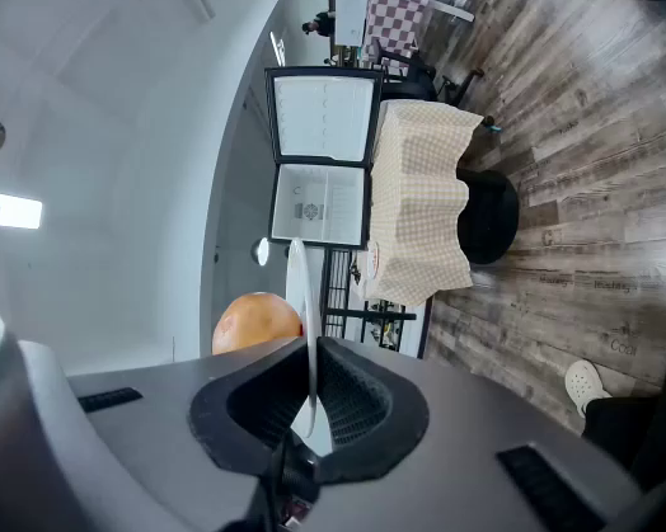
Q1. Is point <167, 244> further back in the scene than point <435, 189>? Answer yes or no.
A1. yes

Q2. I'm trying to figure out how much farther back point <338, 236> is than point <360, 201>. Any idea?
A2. 18.5 cm

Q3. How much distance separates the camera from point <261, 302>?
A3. 11.7 cm

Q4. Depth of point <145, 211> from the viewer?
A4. 160.6 cm

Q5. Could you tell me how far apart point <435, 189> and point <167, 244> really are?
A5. 238.7 cm

